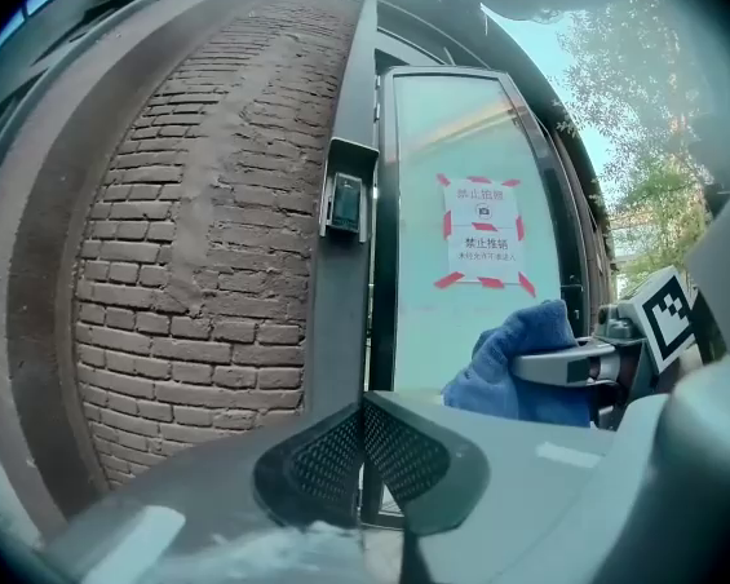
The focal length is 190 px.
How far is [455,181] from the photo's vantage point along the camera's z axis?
2.276 ft

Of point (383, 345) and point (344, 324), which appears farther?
point (383, 345)

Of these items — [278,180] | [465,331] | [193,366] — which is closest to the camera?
[193,366]

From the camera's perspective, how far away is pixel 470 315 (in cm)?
63.0

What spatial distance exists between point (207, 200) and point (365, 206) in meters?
0.46

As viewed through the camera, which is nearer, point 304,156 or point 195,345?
point 195,345

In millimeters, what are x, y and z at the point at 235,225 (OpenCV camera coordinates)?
(-369, -194, 483)

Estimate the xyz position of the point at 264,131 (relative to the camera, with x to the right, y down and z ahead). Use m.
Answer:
(-0.346, -0.566, 0.523)

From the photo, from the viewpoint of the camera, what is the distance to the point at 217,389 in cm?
42.4

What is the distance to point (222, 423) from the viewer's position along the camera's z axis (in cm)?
41.3

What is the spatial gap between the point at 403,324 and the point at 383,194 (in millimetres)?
516

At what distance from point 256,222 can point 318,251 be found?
0.23 m

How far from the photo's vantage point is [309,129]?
591 millimetres

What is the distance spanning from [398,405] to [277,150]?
0.77 meters

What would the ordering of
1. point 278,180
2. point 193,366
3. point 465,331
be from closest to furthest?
point 193,366, point 278,180, point 465,331

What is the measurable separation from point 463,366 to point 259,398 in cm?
66.2

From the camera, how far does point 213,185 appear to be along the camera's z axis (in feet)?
1.50

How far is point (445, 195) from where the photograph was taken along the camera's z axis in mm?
695

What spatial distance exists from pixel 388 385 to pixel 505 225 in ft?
2.43

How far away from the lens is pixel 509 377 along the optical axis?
158 millimetres

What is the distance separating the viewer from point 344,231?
0.49 meters

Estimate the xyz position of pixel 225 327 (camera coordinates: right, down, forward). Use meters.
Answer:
(-0.377, 0.095, 0.455)

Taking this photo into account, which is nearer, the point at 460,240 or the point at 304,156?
the point at 304,156
